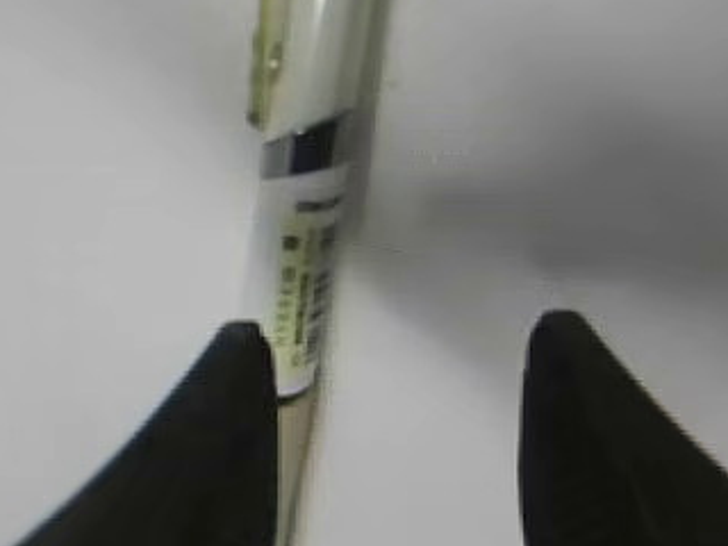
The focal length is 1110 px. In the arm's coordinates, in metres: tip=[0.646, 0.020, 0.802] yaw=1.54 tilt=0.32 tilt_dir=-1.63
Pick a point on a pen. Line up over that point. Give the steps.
Pen: pixel (321, 94)
Spot straight below the gripper: (456, 290)
Error right in the image: about -0.016 m
Error up in the image: about 0.027 m
Image right, in the arm's axes = (cos(yaw), sin(yaw)) = (cos(1.54), sin(1.54)) = (0.031, 1.000)
Image up, in the arm's axes = (-sin(yaw), cos(yaw)) = (-1.000, 0.031)
Move = error right * image right + error up * image up = -0.016 * (0.031, 1.000) + 0.027 * (-1.000, 0.031) = (-0.027, -0.015) m
New position = tip + move = (0.646, 0.020) + (-0.027, -0.015) = (0.619, 0.005) m
Distance to move = sqrt((-0.027)^2 + (-0.015)^2) = 0.031 m
Already lined up (within 0.02 m)? 0.031 >= 0.02, so no
